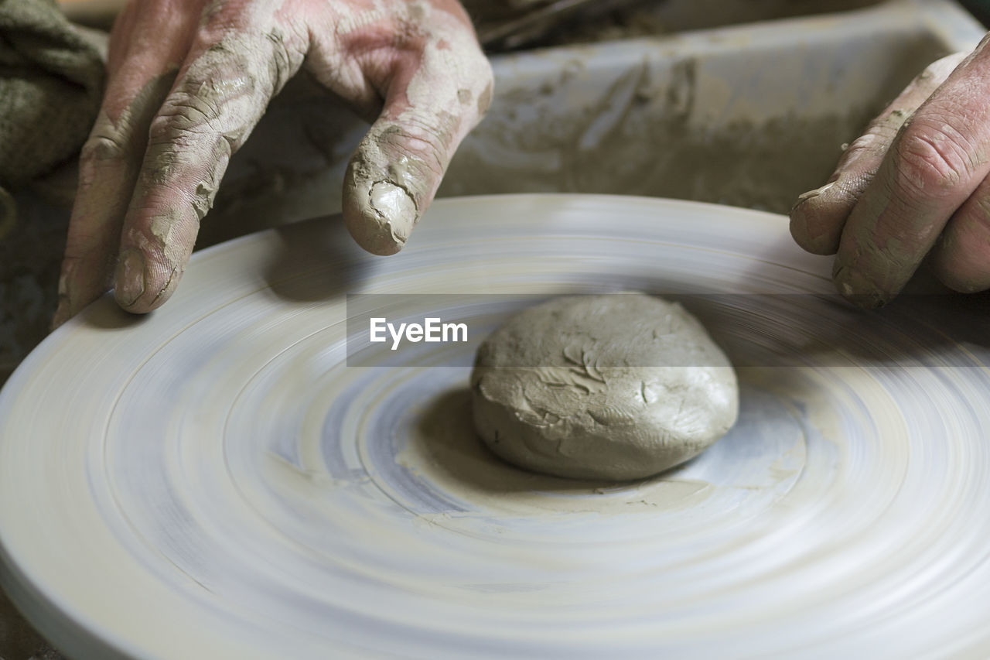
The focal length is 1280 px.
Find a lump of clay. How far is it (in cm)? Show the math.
Location: (602, 387)
Edges: (473, 391), (736, 384)
Apparent size = √((736 - 473)² + (391 - 384)²) = 263 px
Physical size ≈ 8.3 cm
Depth = focal length × physical size / apparent size = 1280 × 8.3 / 263 = 40.4 cm
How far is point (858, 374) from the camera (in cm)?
41.5
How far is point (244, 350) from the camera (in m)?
0.422
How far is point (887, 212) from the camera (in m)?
0.399
